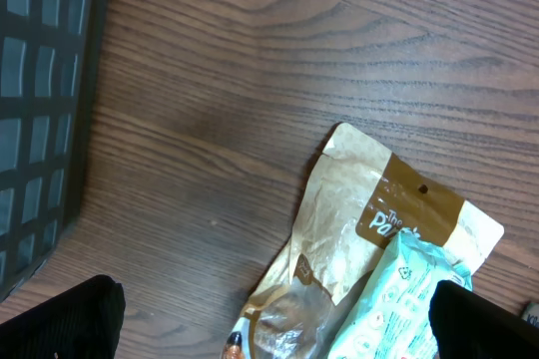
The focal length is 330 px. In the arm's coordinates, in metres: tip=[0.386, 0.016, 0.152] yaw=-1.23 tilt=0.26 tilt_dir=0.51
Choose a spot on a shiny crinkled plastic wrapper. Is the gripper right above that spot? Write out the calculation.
Shiny crinkled plastic wrapper: pixel (369, 198)
Where the gripper would land: (280, 184)
Error right in the picture ≈ 0.062 m
Error up in the picture ≈ -0.003 m
Picture right, in the arm's axes = (cos(yaw), sin(yaw)) = (cos(-1.23), sin(-1.23)) = (0.334, -0.942)
Picture up, in the arm's axes = (-sin(yaw), cos(yaw)) = (0.942, 0.334)
Move = error right · picture right + error up · picture up = 0.062 · (0.334, -0.942) + (-0.003) · (0.942, 0.334) = (0.018, -0.059) m
Target = tip + move = (0.386, 0.016) + (0.018, -0.059) = (0.404, -0.043) m
Distance to move = √(0.018² + (-0.059)²) = 0.062 m
Lined up (within 0.02 m)? 0.062 ≥ 0.02, so no
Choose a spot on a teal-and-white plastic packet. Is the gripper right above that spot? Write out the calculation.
Teal-and-white plastic packet: pixel (385, 329)
Where the gripper would land: (280, 184)
Error right in the picture ≈ 0.072 m
Error up in the picture ≈ -0.087 m
Picture right, in the arm's axes = (cos(yaw), sin(yaw)) = (cos(-1.23), sin(-1.23)) = (0.334, -0.942)
Picture up, in the arm's axes = (-sin(yaw), cos(yaw)) = (0.942, 0.334)
Move = error right · picture right + error up · picture up = 0.072 · (0.334, -0.942) + (-0.087) · (0.942, 0.334) = (-0.058, -0.097) m
Target = tip + move = (0.386, 0.016) + (-0.058, -0.097) = (0.328, -0.081) m
Distance to move = √((-0.058)² + (-0.097)²) = 0.113 m
Lined up (within 0.02 m)? 0.113 ≥ 0.02, so no
